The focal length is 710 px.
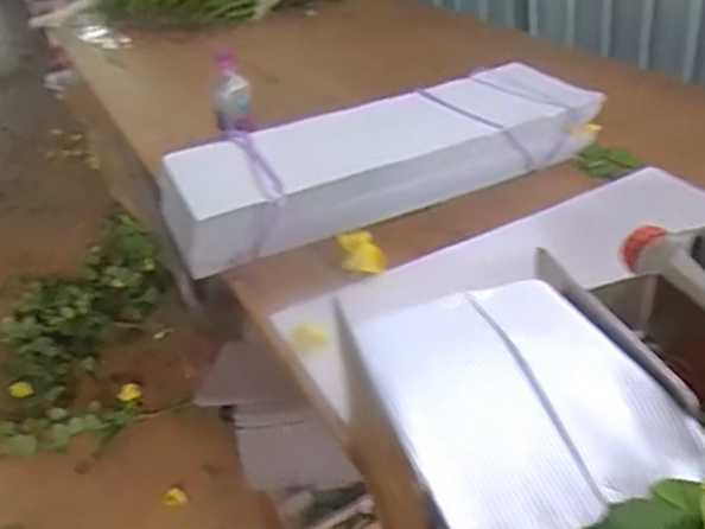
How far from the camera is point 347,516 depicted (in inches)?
45.97

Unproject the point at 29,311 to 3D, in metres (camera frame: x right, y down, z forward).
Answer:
(-1.079, 0.156, 2.358)

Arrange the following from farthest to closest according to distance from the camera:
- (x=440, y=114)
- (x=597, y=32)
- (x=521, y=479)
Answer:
(x=597, y=32) → (x=440, y=114) → (x=521, y=479)

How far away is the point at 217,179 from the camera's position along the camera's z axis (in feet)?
3.286

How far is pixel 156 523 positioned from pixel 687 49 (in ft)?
5.272

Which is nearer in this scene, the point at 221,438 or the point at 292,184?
the point at 292,184

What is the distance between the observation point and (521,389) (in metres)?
0.443

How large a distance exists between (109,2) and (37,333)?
1153mm

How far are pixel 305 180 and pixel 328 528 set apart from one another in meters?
0.604

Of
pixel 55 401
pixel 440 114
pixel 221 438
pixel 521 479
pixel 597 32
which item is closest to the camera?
pixel 521 479

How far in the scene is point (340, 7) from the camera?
1.815 metres

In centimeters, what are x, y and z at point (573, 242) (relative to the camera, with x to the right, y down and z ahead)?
(27.5, -2.7, 87.9)

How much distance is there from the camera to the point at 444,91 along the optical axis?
104.0 centimetres

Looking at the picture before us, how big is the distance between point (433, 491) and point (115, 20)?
1.696 m

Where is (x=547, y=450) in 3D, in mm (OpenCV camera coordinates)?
(115, 109, 416)

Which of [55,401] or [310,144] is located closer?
[310,144]

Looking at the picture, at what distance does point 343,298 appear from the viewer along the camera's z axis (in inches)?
32.92

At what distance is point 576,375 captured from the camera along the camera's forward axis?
0.458 m

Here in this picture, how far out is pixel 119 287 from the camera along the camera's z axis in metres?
2.378

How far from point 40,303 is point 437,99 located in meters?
1.829

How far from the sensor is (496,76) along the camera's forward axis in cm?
108.0

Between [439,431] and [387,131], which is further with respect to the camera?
[387,131]

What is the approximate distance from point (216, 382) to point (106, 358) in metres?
1.033
